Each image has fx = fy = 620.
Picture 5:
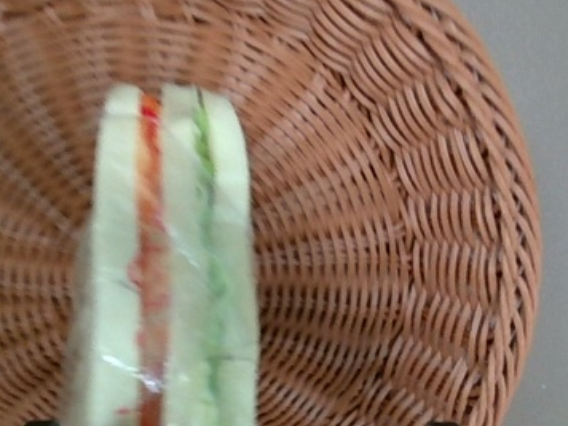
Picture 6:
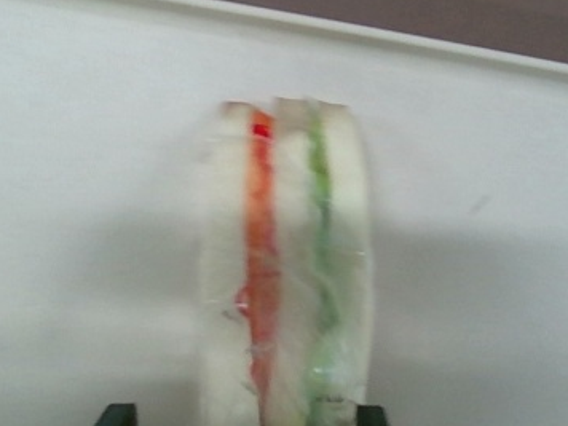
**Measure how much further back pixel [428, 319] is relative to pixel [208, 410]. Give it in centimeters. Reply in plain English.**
The extra depth of pixel [428, 319] over pixel [208, 410] is 7.0 cm.

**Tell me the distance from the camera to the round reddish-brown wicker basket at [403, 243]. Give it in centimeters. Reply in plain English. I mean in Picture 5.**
The depth at the round reddish-brown wicker basket at [403, 243] is 26.1 cm.

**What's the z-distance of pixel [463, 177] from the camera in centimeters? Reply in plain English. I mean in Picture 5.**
The image puts pixel [463, 177] at a depth of 23.1 cm.

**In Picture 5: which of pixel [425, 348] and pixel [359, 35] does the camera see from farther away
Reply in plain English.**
Of pixel [425, 348] and pixel [359, 35], the more remote from the camera is pixel [425, 348].

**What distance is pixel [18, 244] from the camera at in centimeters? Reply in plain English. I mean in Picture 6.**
The distance from the camera to pixel [18, 244] is 22.3 cm.

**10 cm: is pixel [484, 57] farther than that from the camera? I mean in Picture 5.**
Yes.

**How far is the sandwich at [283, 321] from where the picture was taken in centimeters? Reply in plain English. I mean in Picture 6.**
The depth at the sandwich at [283, 321] is 17.2 cm.

